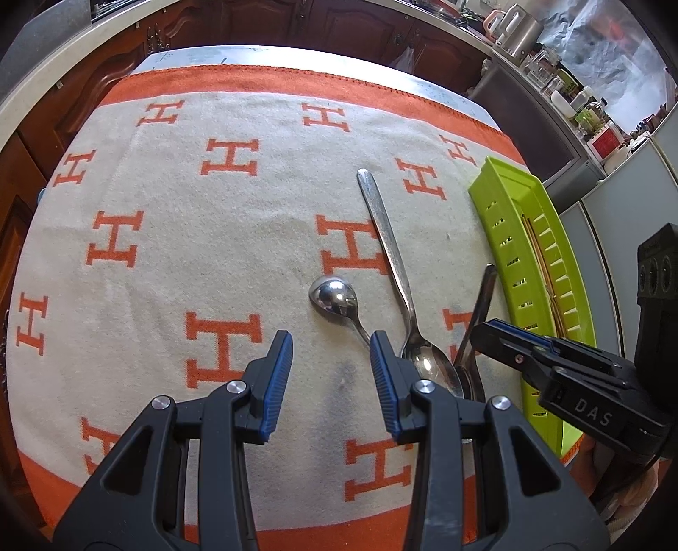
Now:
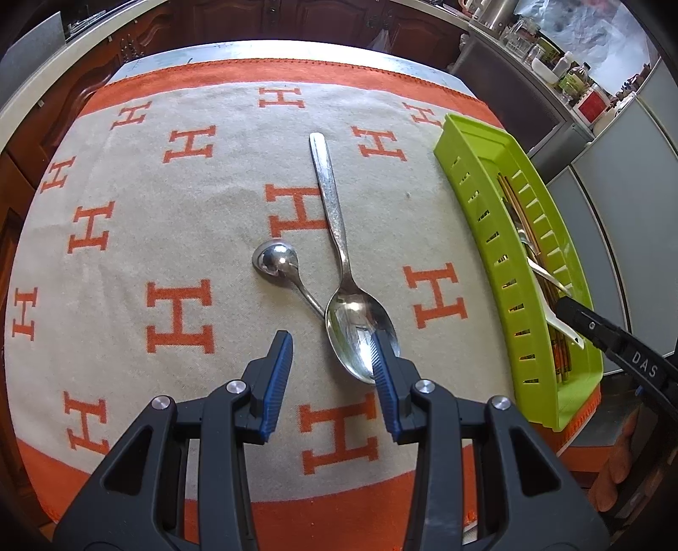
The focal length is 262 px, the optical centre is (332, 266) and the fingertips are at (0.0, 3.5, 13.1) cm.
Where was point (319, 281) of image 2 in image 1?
[370, 321]
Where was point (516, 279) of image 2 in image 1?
[537, 323]
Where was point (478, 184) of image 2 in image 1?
[511, 231]
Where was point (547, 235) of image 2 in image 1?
[562, 279]
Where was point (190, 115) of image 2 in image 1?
[230, 123]
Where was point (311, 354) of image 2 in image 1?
[361, 392]
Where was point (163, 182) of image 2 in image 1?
[202, 198]
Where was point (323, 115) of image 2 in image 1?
[368, 142]
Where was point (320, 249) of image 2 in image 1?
[372, 288]
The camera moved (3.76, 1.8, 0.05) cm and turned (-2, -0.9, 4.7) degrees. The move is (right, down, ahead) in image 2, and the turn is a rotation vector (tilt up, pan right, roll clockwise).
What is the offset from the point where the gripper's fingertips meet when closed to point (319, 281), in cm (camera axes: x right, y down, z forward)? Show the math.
Same point in image 1: (370, 321)
Lens distortion: small
Without the rotation = (370, 321) rotated by (2, 0.9, -4.7) degrees = (378, 308)
Disparity in x = 378 - 319 = 59 px
Pixels from centre = 378 - 332 = 46 px
Depth = (focal length × move right - pixels from centre × move ahead) / disparity = (262 × 3.76 - 46 × 0.05) / 59 = (985.12 - 2.3) / 59 = 982.82 / 59 = 16.7 cm
Right of the camera = (x - centre x) × depth / focal length = (319 - 332) × 16.7 / 262 = -0.8 cm
Down from the camera = (y - centre y) × depth / focal length = (281 - 266) × 16.7 / 262 = 1.0 cm
From the fingertips = (right, down, depth) - fingertips = (-0.8, 1.0, 16.7) - (0.0, 3.5, 13.1) = (-0.8, -2.5, 3.6) cm
Between the fingers? no
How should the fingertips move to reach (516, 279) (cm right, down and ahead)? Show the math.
Same point in image 1: (537, 323)
Lens distortion: too large to triangulate
Depth by eye ≈ 16.4 cm
Right of the camera ≈ 14.1 cm
Down from the camera ≈ 1.0 cm
From the fingertips = (right, down, depth) - fingertips = (14.1, 1.0, 16.4) - (0.0, 3.5, 13.1) = (14.1, -2.5, 3.3) cm
Between the fingers? no
